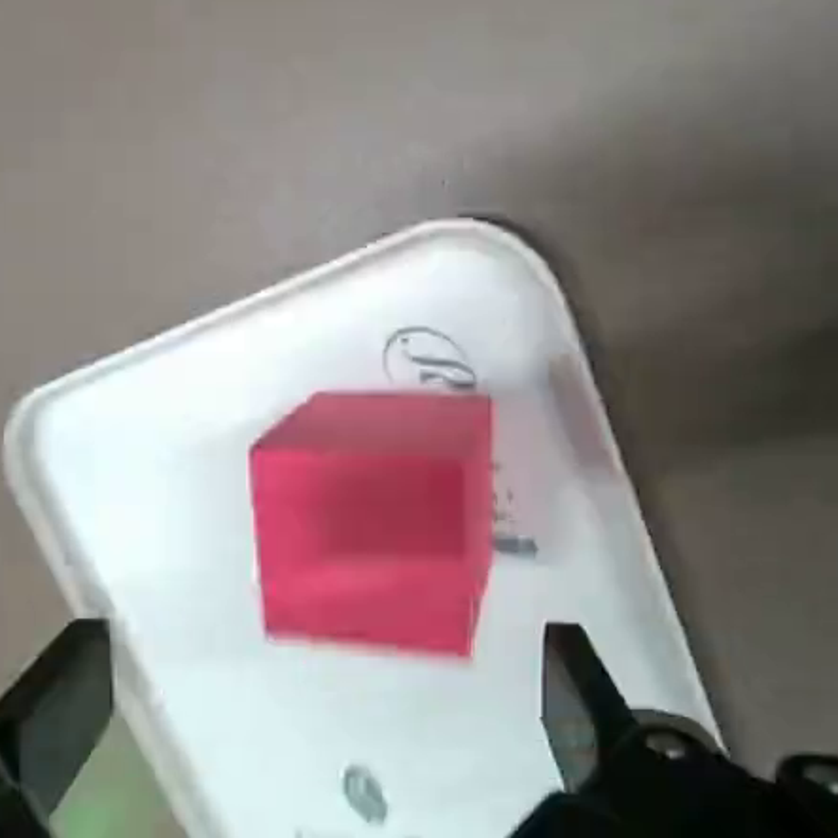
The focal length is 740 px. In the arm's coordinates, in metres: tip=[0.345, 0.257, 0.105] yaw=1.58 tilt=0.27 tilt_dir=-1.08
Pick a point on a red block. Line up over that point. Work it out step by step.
Red block: pixel (373, 483)
Where the gripper would land: (385, 535)
Error right in the image ≈ -0.004 m
Error up in the image ≈ 0.015 m
Image right, in the arm's axes = (cos(yaw), sin(yaw)) = (cos(1.58), sin(1.58)) = (-0.009, 1.000)
Image up, in the arm's axes = (-sin(yaw), cos(yaw)) = (-1.000, -0.009)
Move = error right × image right + error up × image up = -0.004 × (-0.009, 1.000) + 0.015 × (-1.000, -0.009) = (-0.015, -0.004) m
Goal = tip + move = (0.345, 0.257) + (-0.015, -0.004) = (0.330, 0.253) m
Distance to move = √((-0.015)² + (-0.004)²) = 0.016 m
Already lined up (within 0.02 m)? 0.016 < 0.02, so yes
